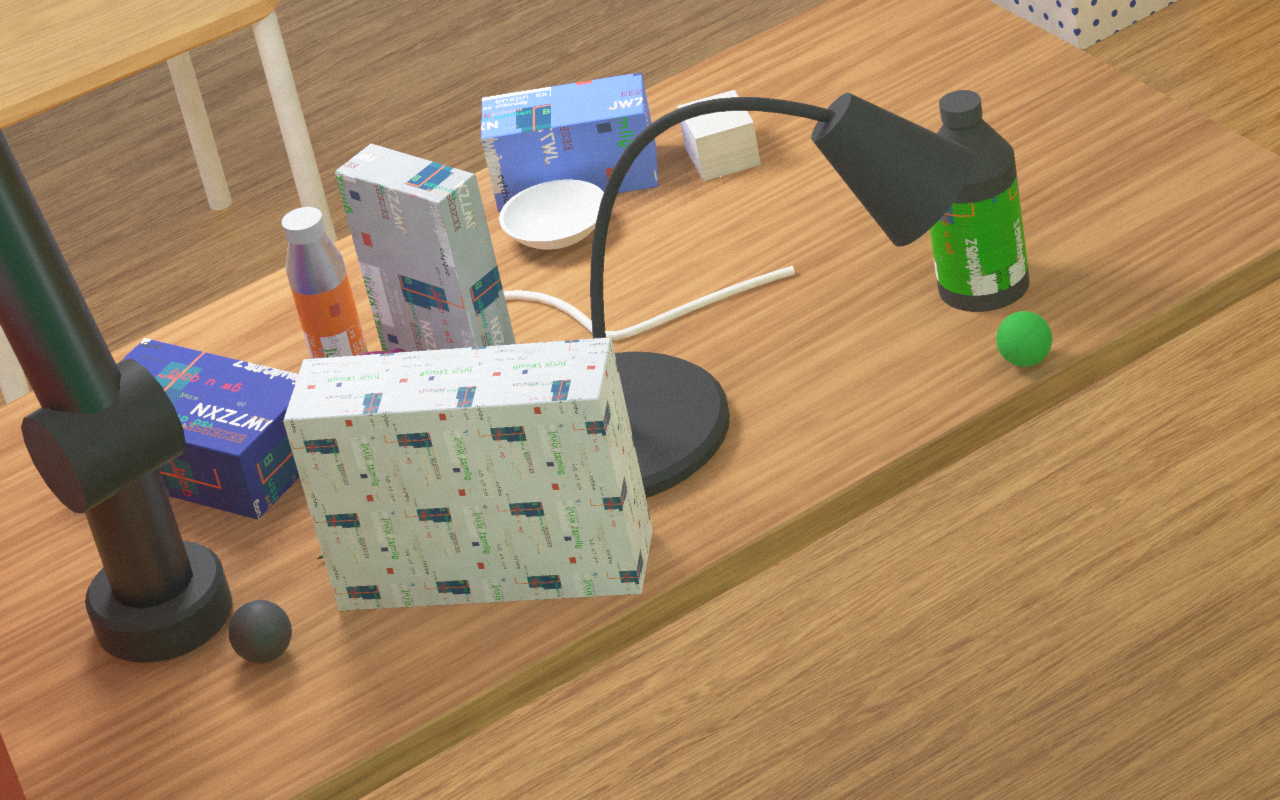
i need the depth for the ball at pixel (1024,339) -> 231 cm
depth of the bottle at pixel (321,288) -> 242 cm
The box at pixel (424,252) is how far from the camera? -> 232 cm
